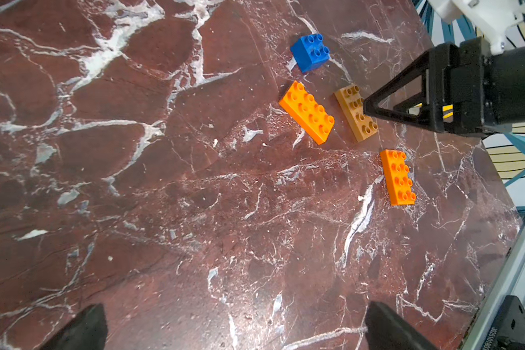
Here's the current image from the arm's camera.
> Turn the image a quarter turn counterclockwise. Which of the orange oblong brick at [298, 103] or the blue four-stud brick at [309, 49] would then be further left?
The blue four-stud brick.
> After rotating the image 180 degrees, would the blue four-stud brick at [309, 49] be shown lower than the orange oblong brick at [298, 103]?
Yes.
